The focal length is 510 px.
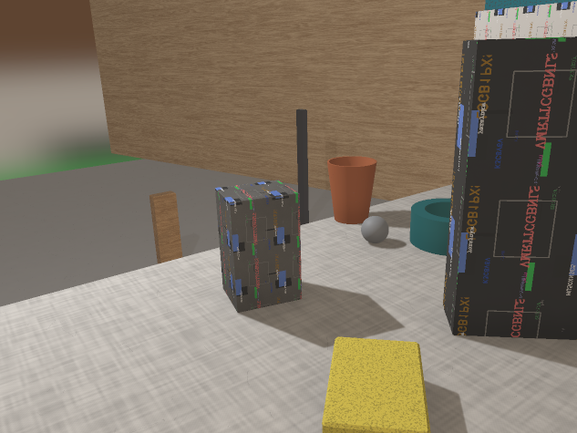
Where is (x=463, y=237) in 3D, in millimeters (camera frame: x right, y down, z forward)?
(161, 19, 464)

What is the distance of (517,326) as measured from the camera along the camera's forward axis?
19.15 inches

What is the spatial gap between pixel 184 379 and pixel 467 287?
27.4 centimetres

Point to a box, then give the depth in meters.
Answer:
(260, 243), 0.538 meters

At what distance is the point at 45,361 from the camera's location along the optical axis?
18.78 inches

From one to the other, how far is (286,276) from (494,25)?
17.95 inches

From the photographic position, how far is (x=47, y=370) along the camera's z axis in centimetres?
46.3

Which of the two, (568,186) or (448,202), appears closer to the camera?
(568,186)

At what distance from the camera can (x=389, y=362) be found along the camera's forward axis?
400mm

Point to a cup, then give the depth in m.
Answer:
(351,187), 0.786 m

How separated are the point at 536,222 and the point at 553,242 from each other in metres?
0.025

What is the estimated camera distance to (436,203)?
752 millimetres

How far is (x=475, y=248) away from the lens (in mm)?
466

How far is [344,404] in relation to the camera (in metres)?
0.355

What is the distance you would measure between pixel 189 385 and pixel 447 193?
2.225 ft

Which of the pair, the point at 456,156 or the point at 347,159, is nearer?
the point at 456,156

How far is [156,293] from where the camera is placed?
60.2 cm

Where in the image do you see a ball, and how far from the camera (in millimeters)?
(375, 229), 710 millimeters

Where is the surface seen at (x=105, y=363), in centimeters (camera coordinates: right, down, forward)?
(-17.1, 13.7, 47.1)

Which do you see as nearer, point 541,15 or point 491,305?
point 491,305
